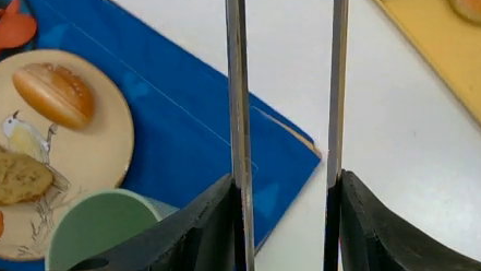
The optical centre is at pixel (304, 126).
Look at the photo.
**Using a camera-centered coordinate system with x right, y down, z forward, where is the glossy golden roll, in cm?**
(-22.2, -2.8, 38.0)

